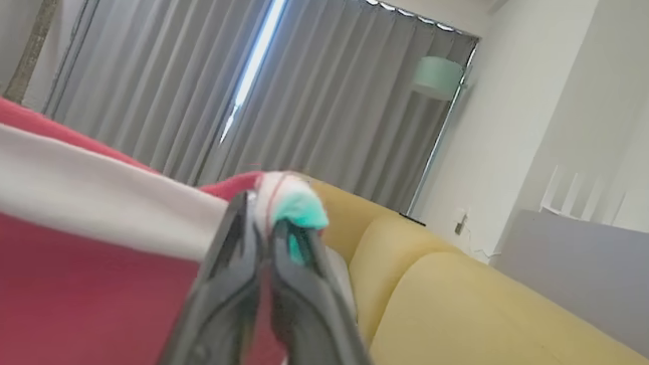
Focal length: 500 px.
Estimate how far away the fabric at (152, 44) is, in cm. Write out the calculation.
Actual size ~ 138.6 cm
Edge pixels: (80, 15), (238, 78)
Apparent size = sqrt((238 - 80)**2 + (78 - 15)**2) = 170 px
Distance from the camera = focal length * actual size / apparent size = 500 * 138.6 / 170 = 407.6 cm
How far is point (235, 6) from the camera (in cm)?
383.2
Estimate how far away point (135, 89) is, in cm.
391.0
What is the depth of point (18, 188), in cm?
11.0
